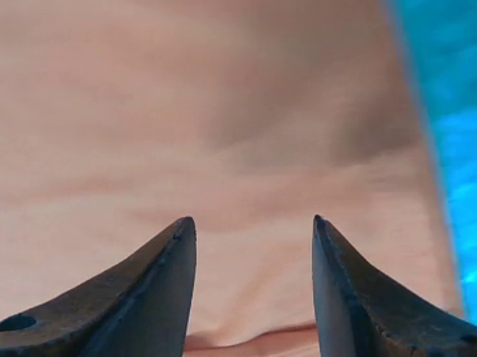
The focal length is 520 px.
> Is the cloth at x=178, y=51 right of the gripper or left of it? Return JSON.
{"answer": "left"}
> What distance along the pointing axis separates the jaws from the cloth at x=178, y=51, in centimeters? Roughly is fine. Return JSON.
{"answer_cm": 3}
